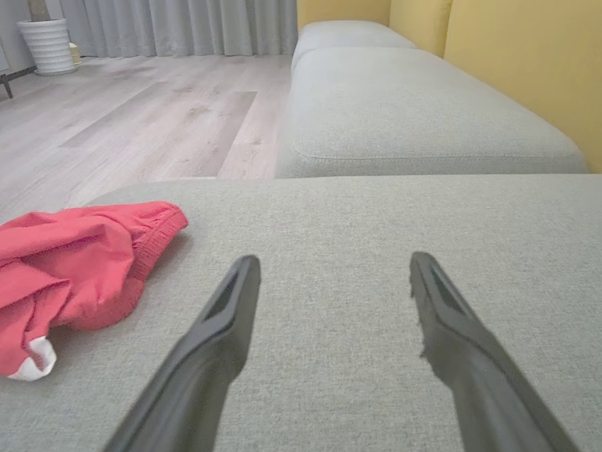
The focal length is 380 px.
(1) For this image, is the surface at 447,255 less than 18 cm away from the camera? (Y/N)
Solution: N
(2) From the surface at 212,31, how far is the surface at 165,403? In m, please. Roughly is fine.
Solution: 3.95
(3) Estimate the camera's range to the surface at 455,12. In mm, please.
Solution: 1383
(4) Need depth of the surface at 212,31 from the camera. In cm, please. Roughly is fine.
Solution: 351
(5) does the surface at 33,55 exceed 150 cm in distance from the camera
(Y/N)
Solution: Y
